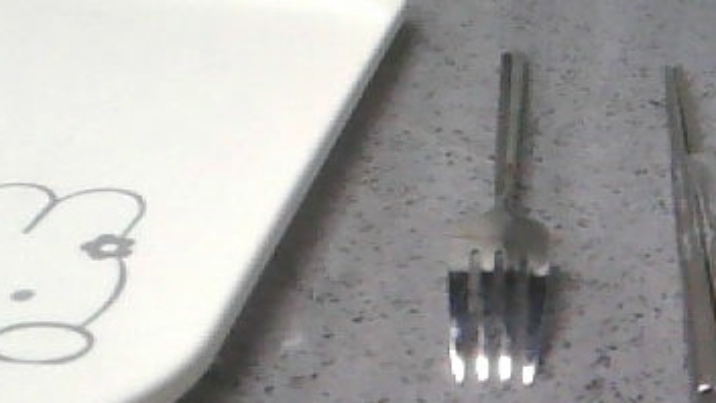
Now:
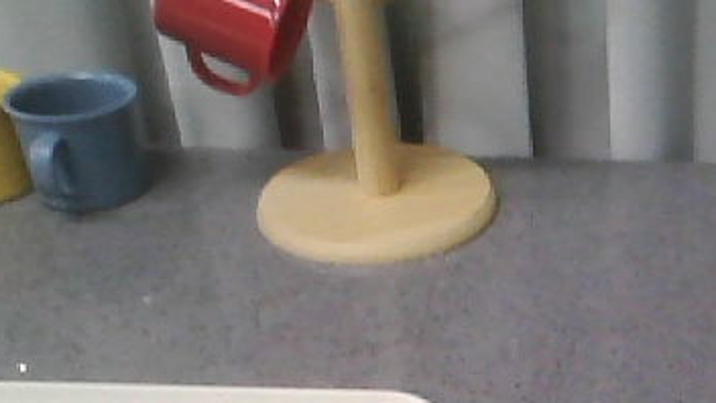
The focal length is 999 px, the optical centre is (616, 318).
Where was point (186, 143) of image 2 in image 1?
out of view
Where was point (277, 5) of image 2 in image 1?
out of view
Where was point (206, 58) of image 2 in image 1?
out of view
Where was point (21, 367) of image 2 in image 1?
out of view
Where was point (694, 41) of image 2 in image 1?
out of view
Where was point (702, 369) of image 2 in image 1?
out of view
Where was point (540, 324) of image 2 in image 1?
out of view
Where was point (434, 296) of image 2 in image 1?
out of view
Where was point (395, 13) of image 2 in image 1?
out of view
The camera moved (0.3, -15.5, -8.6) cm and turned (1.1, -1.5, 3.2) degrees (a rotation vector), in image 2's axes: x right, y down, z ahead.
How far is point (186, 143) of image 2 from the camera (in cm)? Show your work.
In image 1: out of view, so can't triangulate
Depth ≈ 72.1 cm
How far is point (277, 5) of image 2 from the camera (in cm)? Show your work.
In image 1: out of view, so can't triangulate
Depth ≈ 54.9 cm
